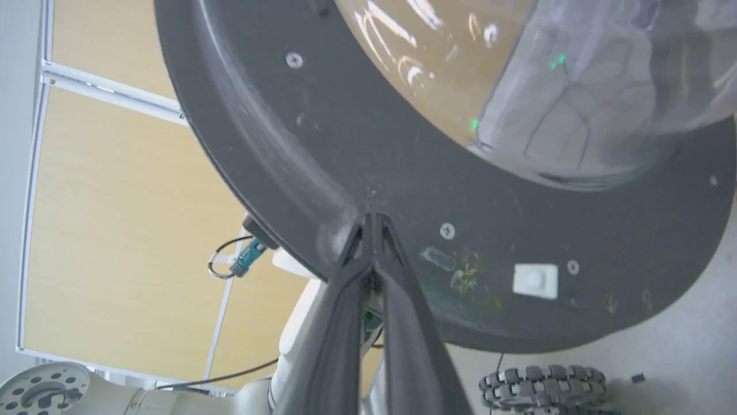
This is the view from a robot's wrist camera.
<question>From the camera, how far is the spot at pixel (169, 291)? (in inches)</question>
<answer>30.4 inches</answer>
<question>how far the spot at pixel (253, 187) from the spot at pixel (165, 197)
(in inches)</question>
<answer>29.6 inches</answer>
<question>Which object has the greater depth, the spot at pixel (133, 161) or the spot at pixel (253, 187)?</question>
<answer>the spot at pixel (133, 161)</answer>
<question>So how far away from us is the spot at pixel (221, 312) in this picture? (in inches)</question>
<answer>31.6 inches</answer>
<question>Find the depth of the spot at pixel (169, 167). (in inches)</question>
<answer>27.4 inches</answer>
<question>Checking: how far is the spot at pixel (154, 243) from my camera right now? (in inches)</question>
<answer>29.0 inches</answer>
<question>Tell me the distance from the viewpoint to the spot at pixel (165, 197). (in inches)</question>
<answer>28.0 inches</answer>
